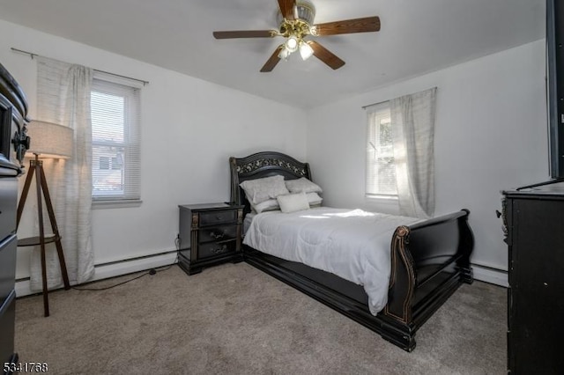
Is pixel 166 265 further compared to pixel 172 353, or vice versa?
pixel 166 265

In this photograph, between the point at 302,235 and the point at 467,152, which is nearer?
the point at 302,235

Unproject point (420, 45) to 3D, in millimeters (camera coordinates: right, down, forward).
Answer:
(1434, -1471, 2463)

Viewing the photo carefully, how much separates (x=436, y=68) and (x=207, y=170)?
128 inches

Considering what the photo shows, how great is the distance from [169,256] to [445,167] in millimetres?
3675

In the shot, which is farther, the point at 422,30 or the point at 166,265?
the point at 166,265

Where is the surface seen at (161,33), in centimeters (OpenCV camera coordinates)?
(-118, -151, 234)

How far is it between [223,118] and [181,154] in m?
0.86

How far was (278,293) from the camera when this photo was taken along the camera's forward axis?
2334 millimetres

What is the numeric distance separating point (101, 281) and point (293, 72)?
3.32 meters

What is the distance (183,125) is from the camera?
3.21 metres

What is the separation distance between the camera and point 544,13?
6.55 ft

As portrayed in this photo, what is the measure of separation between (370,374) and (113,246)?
2.80 metres

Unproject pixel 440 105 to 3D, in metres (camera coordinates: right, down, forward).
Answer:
(1.99, -1.04, 3.00)

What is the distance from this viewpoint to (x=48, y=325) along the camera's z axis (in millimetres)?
1800

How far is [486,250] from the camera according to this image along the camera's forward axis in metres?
2.65

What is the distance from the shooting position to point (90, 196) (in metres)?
2.50

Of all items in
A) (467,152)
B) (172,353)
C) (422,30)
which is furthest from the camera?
(467,152)

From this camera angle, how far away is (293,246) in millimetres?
2410

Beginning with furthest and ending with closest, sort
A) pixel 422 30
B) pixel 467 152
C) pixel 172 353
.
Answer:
pixel 467 152, pixel 422 30, pixel 172 353

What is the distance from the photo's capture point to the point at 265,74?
3172mm

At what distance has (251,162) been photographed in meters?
3.75

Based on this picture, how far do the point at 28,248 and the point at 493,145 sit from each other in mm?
4903
